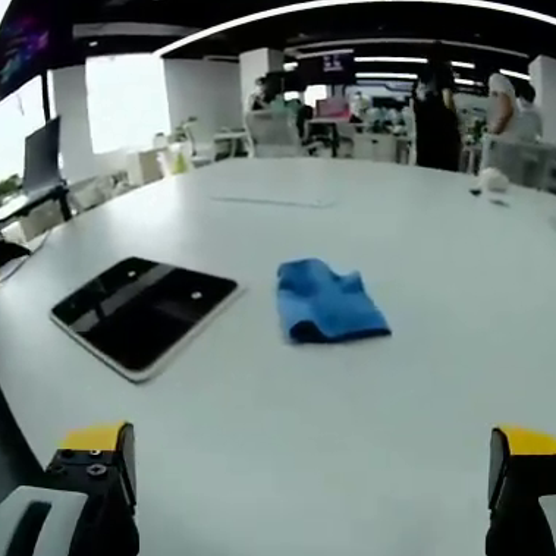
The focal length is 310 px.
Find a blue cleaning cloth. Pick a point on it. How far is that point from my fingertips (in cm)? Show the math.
Where the fingertips would meet: at (326, 418), depth ≈ 12.8 cm
Blue cleaning cloth: at (324, 307), depth ≈ 27.3 cm
Forward = object depth - fingertip depth = 27.3 - 12.8 = 14.5 cm
Right of the fingertips ≈ 1.0 cm
Down from the fingertips ≈ -4.2 cm
Total distance = √(forward² + right² + down²) = √(14.5² + 1.0² + (-4.2)²) = 15.1 cm
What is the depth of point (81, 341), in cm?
26.1
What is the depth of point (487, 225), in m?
0.489
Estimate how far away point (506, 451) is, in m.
0.079
